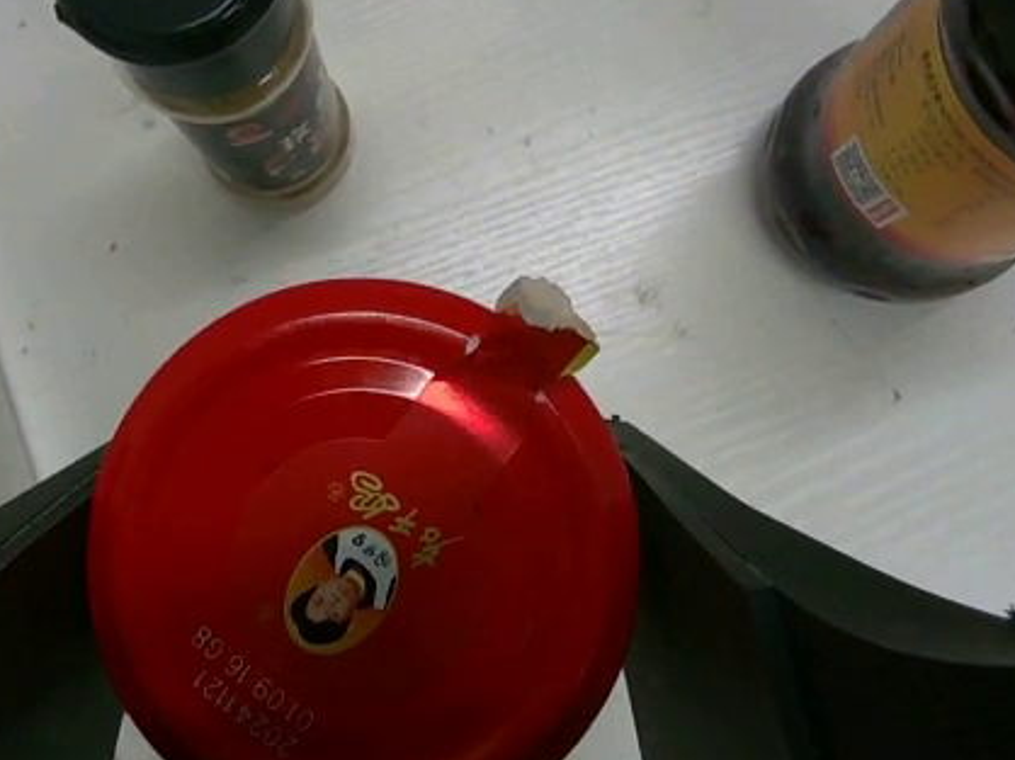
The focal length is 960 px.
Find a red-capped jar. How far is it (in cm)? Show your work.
Location: (365, 547)
Edges: (91, 563), (637, 563)
Size in pixels = 637 − 91 = 546 px
True size ≈ 6.1 cm
Depth = focal length × true size ÷ size in pixels = 960 × 6.1 ÷ 546 = 10.7 cm
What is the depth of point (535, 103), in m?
0.256
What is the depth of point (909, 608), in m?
0.078
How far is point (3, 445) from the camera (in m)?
0.239
